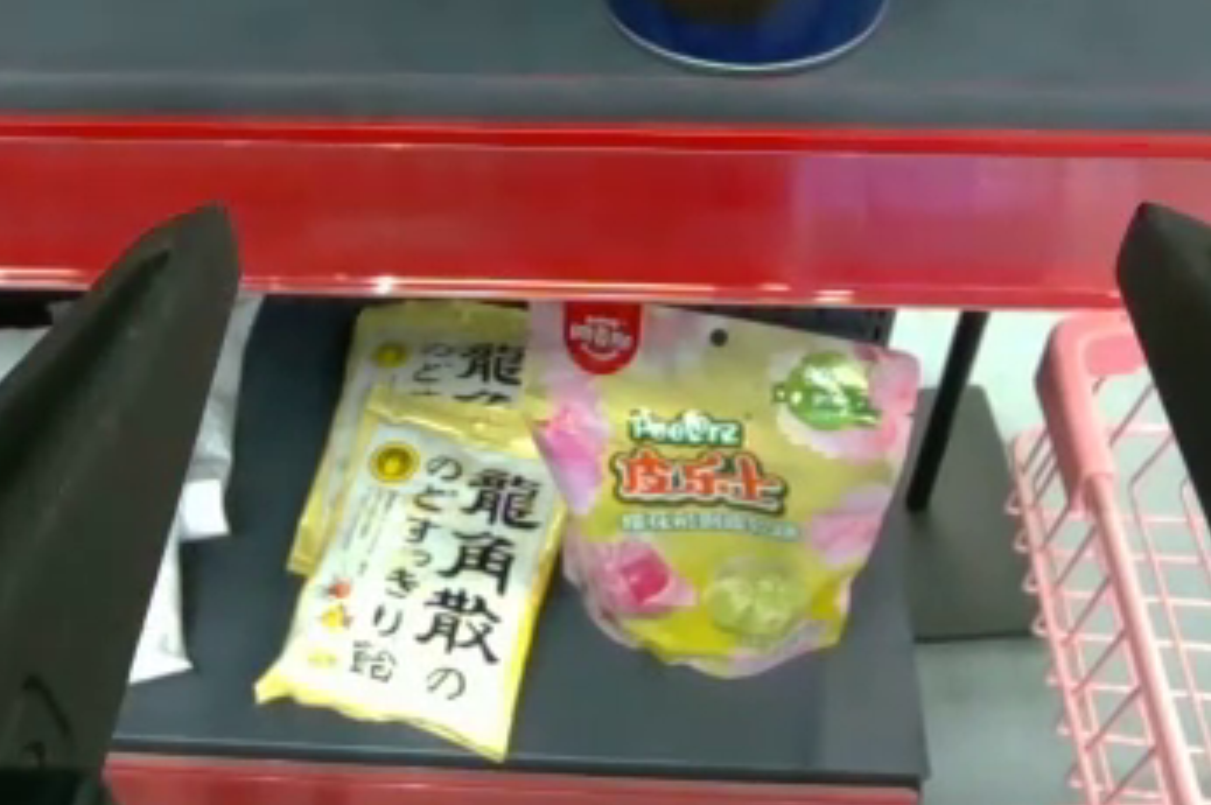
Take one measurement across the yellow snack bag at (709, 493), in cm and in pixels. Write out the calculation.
True size ≈ 15.7 cm
Edge pixels: (547, 463), (881, 526)
Apparent size = √((881 - 547)² + (526 - 463)²) = 340 px
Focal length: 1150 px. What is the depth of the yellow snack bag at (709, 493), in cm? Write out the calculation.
Depth = focal length · true size / apparent size = 1150 · 15.7 / 340 = 53.1 cm
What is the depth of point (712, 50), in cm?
25.4
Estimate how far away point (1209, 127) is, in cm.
26.4
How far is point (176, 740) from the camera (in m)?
0.594
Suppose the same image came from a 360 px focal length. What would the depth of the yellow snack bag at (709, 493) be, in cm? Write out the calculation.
Depth = focal length · true size / apparent size = 360 · 15.7 / 340 = 16.6 cm
